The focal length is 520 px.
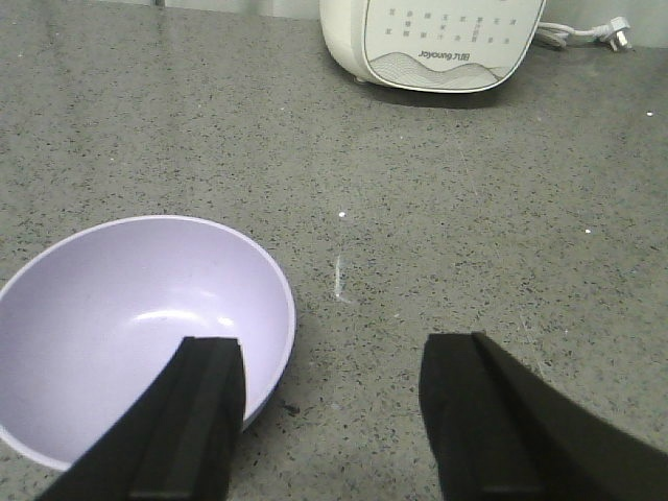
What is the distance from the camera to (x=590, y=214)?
0.412 m

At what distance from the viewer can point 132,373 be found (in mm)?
266

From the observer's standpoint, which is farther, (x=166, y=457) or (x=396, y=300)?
(x=396, y=300)

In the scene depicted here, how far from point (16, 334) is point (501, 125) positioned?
423 mm

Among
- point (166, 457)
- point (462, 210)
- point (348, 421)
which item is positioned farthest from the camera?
point (462, 210)

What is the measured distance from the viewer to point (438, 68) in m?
0.467

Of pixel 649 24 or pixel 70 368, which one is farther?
pixel 649 24

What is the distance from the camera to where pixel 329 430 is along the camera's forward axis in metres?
0.267

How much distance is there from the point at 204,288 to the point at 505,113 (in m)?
0.358

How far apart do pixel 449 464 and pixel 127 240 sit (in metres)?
0.235

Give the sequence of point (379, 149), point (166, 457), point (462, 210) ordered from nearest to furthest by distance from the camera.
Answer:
point (166, 457) → point (462, 210) → point (379, 149)

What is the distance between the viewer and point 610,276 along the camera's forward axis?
365 millimetres

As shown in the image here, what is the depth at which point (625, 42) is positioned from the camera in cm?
63.2

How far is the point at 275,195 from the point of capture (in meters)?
0.390

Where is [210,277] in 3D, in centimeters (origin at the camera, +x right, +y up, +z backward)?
(-6.9, -2.5, -29.0)

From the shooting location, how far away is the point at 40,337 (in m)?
0.249

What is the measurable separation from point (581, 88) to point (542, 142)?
0.439 ft

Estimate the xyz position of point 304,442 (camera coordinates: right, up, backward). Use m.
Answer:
(-0.014, -0.106, -0.262)

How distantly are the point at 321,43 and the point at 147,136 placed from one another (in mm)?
245

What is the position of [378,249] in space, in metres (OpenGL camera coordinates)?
(0.032, -0.012, -0.361)

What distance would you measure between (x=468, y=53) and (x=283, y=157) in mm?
190

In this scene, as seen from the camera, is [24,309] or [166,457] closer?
[166,457]

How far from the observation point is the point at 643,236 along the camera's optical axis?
400 mm
